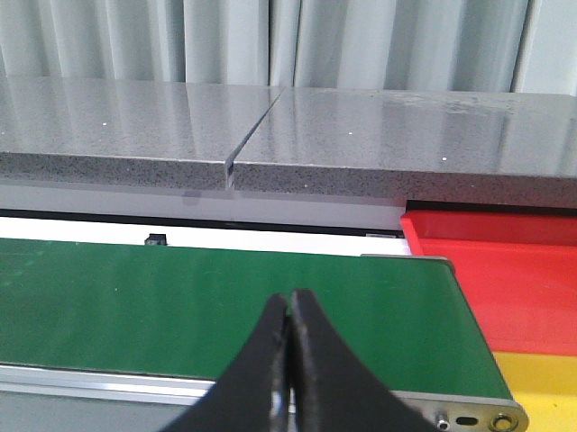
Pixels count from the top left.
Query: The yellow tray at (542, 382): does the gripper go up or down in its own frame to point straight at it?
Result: down
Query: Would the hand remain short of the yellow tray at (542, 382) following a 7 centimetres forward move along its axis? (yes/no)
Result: yes
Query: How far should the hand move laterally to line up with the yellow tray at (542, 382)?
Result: 188 millimetres right
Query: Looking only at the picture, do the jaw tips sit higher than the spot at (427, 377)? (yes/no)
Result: yes
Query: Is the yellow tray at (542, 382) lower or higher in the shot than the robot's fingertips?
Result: lower
